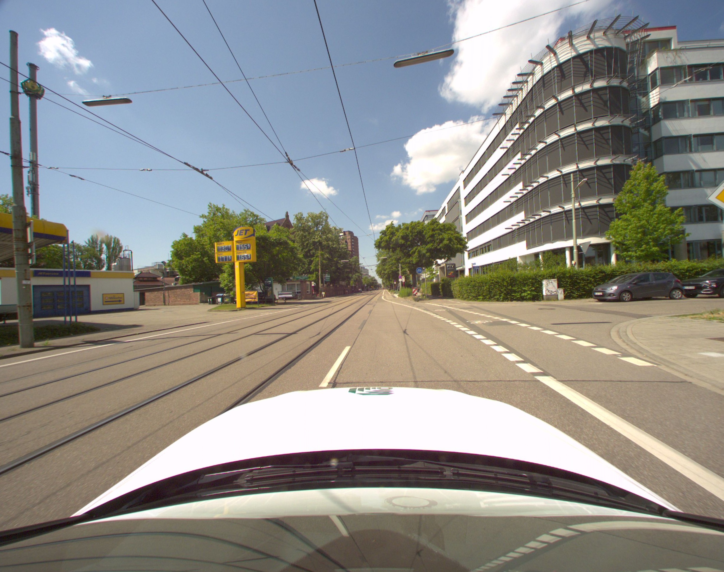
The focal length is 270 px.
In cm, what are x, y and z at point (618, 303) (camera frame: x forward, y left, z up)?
(1344, -1249, -95)

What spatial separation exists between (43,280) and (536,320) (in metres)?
39.9

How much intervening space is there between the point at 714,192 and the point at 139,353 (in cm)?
1332

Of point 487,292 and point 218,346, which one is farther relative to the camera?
point 487,292

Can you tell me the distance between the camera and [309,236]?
67.9 m

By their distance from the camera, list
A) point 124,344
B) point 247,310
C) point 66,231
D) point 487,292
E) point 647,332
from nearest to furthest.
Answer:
1. point 647,332
2. point 124,344
3. point 66,231
4. point 487,292
5. point 247,310

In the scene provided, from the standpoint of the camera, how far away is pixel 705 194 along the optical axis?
4.83 metres

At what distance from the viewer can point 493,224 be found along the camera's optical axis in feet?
119

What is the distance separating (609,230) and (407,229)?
56.5 feet

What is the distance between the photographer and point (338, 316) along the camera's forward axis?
52.9 ft

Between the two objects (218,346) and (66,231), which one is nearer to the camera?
(218,346)

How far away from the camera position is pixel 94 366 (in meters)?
6.41

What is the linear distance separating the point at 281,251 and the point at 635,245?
35.2 meters

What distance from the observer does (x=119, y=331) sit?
526 inches

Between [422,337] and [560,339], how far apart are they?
11.2 feet

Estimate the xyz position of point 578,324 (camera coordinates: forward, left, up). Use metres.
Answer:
(8.58, -6.71, -1.25)

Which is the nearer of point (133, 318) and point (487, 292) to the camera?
point (487, 292)

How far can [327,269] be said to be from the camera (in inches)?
2499

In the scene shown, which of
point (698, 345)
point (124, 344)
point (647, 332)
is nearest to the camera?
point (698, 345)

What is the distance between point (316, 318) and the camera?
49.6ft

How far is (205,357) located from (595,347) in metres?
8.94

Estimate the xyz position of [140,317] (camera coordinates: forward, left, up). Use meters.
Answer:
(22.89, 19.14, -2.75)

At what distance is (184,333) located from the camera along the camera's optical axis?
11.7 metres
